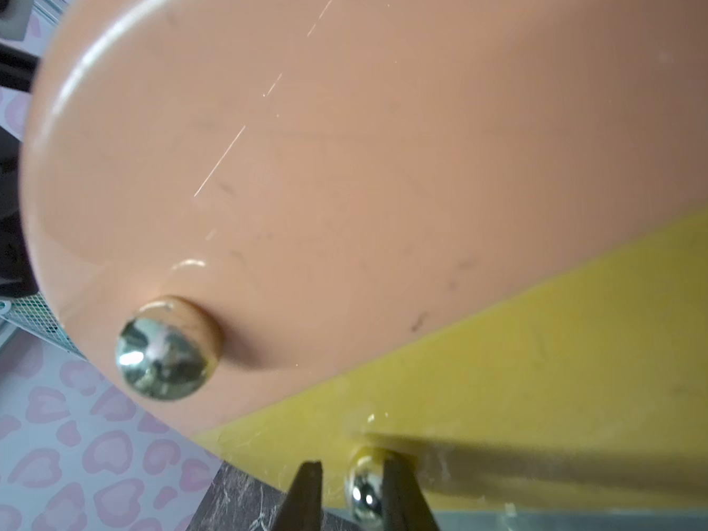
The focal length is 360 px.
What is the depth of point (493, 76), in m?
0.039
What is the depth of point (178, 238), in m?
0.061
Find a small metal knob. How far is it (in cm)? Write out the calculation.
Location: (161, 321)
Endpoints: (132, 318), (205, 381)
Size in pixels = √((205 − 132)² + (381 − 318)²) = 96 px
Actual size ≈ 1.9 cm
Distance = focal length × actual size ÷ size in pixels = 360 × 1.9 ÷ 96 = 7.1 cm
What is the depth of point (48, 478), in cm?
56.3
